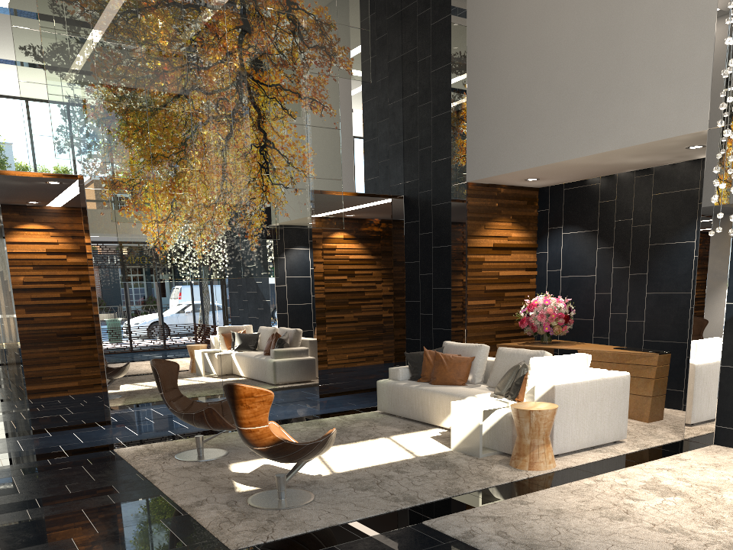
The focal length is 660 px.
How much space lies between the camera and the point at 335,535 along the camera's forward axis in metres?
3.88

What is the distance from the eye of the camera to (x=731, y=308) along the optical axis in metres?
5.89

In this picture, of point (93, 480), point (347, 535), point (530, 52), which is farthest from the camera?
point (530, 52)

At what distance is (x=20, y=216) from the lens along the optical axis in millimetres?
10007

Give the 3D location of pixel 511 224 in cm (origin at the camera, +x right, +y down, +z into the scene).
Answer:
(198, -65, 933)

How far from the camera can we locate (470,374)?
7334 millimetres

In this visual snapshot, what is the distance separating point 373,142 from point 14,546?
23.7 feet

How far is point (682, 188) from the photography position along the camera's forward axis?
25.5 ft

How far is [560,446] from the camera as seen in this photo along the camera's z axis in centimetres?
558

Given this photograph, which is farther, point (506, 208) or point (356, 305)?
point (356, 305)

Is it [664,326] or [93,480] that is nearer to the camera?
[93,480]

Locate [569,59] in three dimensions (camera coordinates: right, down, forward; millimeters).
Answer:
(2121, -2184, 7575)

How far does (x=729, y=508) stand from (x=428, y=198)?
20.3 ft

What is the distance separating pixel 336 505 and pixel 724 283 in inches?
158

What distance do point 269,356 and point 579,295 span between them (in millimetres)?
4212

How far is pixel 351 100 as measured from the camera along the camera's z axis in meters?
9.63

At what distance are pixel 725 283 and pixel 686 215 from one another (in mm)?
1940

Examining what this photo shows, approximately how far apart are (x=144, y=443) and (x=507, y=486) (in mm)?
3851

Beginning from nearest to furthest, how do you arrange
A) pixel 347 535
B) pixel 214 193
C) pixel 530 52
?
pixel 347 535, pixel 214 193, pixel 530 52

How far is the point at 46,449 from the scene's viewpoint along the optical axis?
6.49 meters

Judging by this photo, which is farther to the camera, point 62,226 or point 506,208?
point 62,226

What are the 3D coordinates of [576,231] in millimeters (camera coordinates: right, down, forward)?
(2766, -542, 8999)

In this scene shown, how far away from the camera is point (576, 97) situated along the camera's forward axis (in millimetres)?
7464
